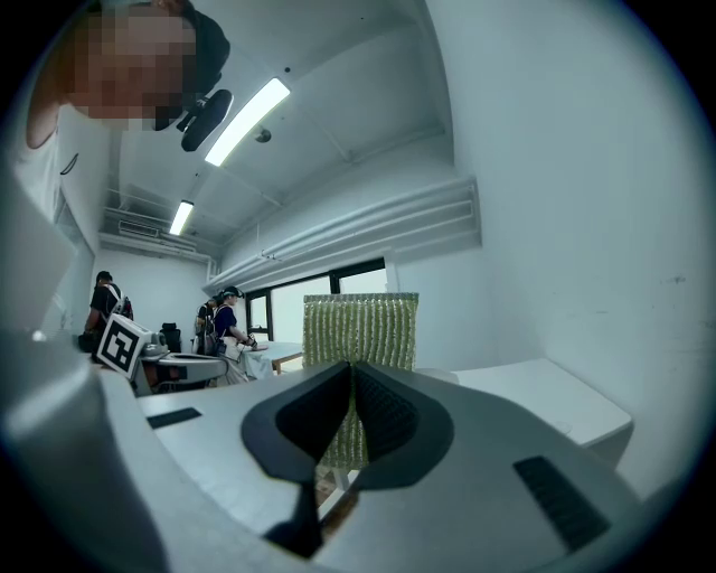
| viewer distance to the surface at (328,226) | 165.9 cm. |
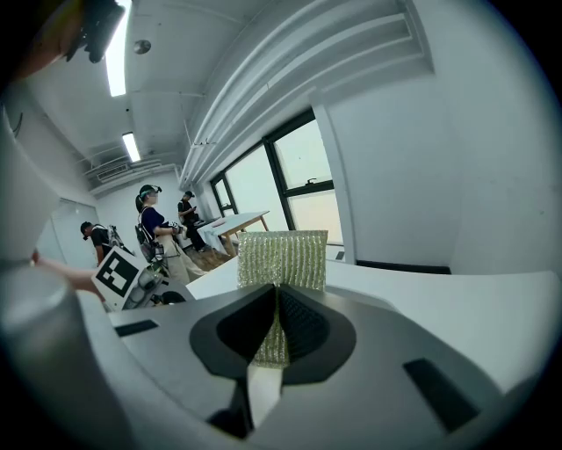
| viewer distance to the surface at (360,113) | 75.1 cm. |
